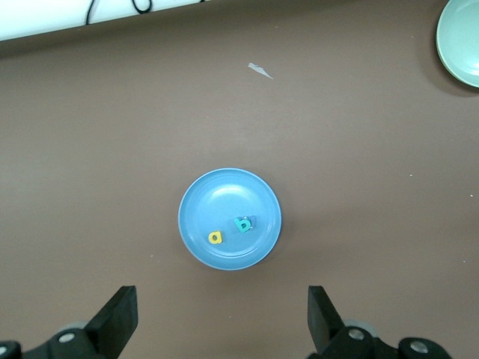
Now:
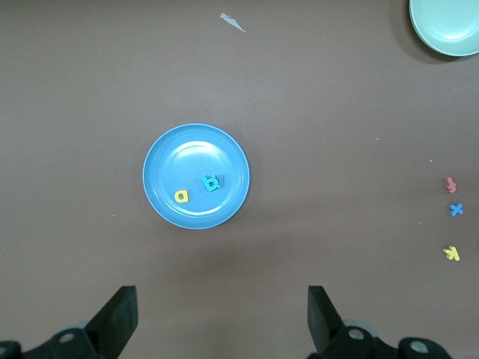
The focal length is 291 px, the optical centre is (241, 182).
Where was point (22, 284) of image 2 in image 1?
[69, 322]
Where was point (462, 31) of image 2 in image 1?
out of view
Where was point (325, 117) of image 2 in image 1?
[355, 156]
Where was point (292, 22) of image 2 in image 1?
[317, 66]
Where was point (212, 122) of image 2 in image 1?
[243, 165]
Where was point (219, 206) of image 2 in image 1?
[252, 246]
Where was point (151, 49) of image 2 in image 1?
[184, 100]
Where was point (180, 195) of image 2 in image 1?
[214, 236]
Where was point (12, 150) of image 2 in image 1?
[62, 197]
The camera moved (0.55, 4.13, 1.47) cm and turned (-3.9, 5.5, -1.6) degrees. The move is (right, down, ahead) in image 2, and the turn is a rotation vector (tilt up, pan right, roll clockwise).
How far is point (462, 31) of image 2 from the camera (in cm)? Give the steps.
Same point in image 1: out of view, so can't triangulate
Estimated depth ~ 54.9 cm
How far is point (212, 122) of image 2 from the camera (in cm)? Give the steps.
Same point in image 1: (243, 165)
Lens distortion: small
Without the rotation = (243, 165) rotated by (3.9, -5.5, 1.6) degrees = (216, 145)
Parallax in y = 145 - 122 = 23 px
Pixels from centre = 145 - 182 = -37 px
Depth = (focal length * move down - pixels from centre * move ahead) / parallax = (291 * 4.13 - (-37) * 1.47) / 23 = (1201.83 - (-54.39)) / 23 = 1256.22 / 23 = 54.6 cm
